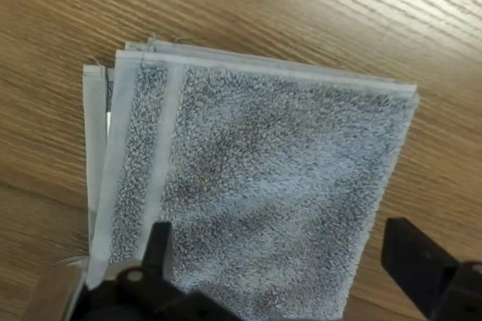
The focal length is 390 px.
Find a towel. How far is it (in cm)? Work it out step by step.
Position in the image: (257, 141)
Endpoints: (103, 168), (377, 207)
Size in the image = sqrt((377 - 103)^2 + (207 - 168)^2) = 277 px
Real size: about 18.2 cm
Distance from the camera = focal length * real size / size in the image = 390 * 18.2 / 277 = 25.6 cm
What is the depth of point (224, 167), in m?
0.252
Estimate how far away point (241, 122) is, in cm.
24.2
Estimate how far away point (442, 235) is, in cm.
27.4
